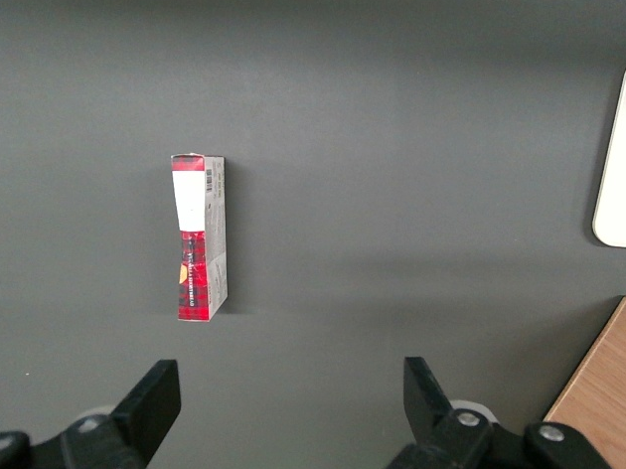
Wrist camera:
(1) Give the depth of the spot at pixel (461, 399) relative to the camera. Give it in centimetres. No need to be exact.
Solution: 64 centimetres
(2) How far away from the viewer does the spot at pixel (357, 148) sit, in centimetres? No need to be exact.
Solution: 53 centimetres
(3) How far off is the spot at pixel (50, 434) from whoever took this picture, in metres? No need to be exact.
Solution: 0.65 metres
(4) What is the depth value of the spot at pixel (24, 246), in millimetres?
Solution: 558 millimetres
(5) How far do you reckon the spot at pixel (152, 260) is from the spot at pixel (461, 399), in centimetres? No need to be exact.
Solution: 54 centimetres
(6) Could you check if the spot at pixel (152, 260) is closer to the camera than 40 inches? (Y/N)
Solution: Y
